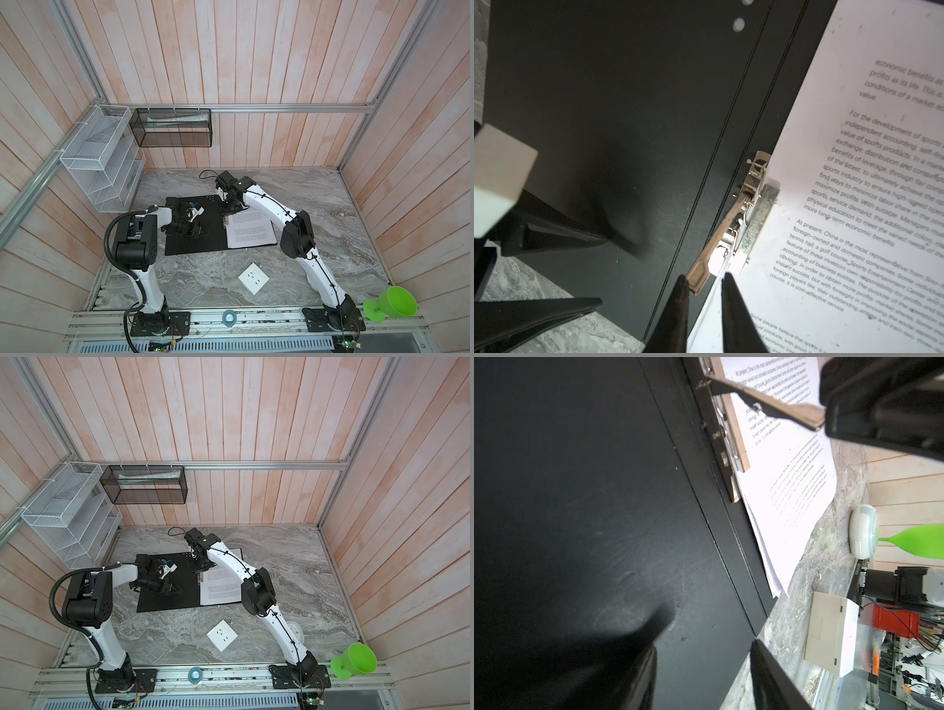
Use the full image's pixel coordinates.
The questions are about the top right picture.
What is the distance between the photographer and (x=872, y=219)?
131 mm

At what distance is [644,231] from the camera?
0.173m

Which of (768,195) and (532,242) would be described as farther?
(532,242)

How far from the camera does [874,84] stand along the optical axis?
4.66 inches

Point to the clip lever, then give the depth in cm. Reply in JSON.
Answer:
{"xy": [702, 272], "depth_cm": 10.4}

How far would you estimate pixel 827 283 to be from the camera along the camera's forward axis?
14.5 cm

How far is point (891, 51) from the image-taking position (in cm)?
11.4

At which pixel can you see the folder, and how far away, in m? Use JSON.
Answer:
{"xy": [616, 107], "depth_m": 0.157}

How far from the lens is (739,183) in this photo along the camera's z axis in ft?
0.485

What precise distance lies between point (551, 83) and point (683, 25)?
0.126m

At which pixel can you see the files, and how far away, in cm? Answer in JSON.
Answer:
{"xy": [890, 183], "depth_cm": 12.6}

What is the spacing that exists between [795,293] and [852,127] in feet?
0.380

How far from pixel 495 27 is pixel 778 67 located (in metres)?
0.249

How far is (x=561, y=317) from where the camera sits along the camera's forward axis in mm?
136

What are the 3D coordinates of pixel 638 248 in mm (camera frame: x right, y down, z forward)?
(-65, 61, 177)

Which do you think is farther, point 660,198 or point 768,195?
point 660,198

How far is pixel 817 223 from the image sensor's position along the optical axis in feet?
0.454

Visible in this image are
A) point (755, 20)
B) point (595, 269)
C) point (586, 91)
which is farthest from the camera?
point (595, 269)

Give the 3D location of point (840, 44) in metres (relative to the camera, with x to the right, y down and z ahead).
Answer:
(0.078, -0.074, 0.118)

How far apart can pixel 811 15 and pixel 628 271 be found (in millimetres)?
232
